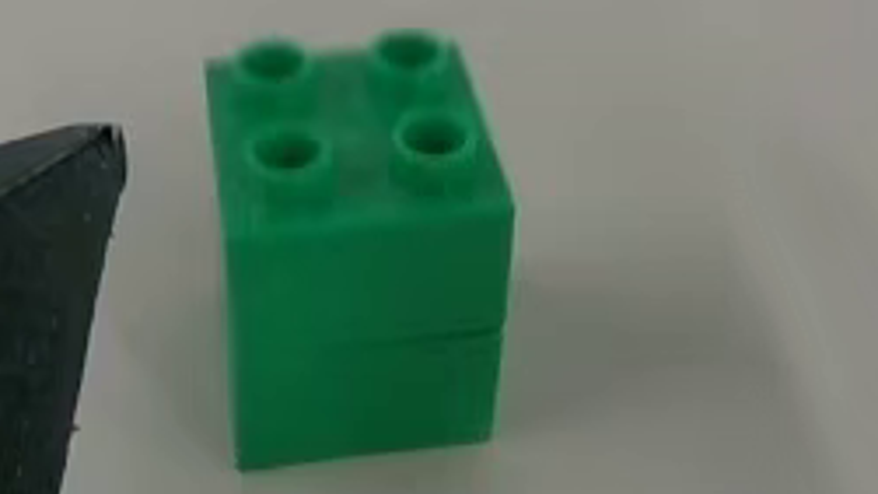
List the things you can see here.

Green studded block, dark gripper finger, pale surface

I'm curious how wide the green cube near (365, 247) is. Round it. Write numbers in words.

Three centimetres.

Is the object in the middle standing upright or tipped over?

Standing upright

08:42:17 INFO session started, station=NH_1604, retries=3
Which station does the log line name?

The log line names station NH_1604.

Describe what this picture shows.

A green toy block with four hollow round studs on top, with a seam across its front, stands on a pale surface near a dark gripper finger.

